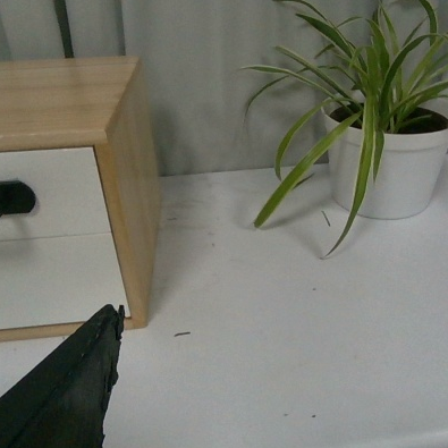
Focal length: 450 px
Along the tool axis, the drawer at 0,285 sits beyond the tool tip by 0.244 m.
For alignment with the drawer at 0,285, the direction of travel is left.
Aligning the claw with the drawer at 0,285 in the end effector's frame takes 0.238 m left and 0.202 m down.
